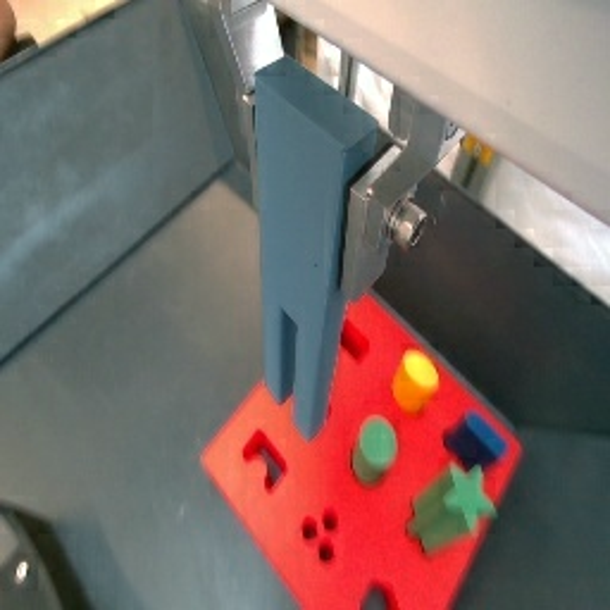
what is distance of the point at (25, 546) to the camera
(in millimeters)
About 325 mm
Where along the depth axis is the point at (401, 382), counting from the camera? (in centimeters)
About 36.8 cm
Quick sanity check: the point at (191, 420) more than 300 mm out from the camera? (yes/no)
Yes
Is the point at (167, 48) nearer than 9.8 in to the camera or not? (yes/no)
No
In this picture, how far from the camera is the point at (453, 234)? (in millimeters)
About 402 mm
